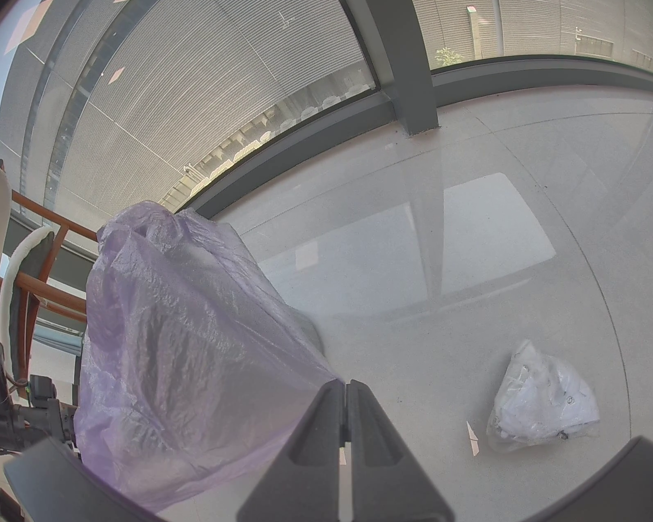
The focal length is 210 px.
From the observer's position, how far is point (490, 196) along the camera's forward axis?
25.1 centimetres

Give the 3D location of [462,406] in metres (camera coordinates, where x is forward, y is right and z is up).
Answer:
(0.173, 0.147, -0.160)

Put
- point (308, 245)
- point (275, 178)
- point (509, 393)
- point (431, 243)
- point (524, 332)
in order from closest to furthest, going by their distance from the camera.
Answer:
point (509, 393) < point (524, 332) < point (431, 243) < point (308, 245) < point (275, 178)

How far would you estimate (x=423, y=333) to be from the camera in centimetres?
22.9

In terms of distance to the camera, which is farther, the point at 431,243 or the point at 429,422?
the point at 431,243

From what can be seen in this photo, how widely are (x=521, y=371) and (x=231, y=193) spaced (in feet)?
2.153

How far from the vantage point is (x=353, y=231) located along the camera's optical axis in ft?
1.110

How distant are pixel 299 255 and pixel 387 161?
23.6cm

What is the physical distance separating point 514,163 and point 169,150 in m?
0.794

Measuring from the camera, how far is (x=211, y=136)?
0.489 meters

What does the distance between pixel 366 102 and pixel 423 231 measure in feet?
1.076

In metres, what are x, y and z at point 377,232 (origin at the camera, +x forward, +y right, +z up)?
(0.317, 0.077, 0.044)

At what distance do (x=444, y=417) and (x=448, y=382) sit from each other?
0.041 meters

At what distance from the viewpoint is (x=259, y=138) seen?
1.678 feet

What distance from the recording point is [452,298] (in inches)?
9.02

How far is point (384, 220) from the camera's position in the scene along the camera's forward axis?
0.320m

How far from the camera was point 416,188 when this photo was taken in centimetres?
31.6

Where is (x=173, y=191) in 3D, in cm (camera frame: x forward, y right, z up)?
(61.2, -50.9, 23.3)

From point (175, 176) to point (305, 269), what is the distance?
1.842 ft

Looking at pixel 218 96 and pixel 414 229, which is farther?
pixel 218 96

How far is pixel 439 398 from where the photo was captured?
0.622 ft

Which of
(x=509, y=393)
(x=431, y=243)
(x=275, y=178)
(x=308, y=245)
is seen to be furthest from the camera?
(x=275, y=178)

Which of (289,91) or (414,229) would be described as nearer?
(414,229)
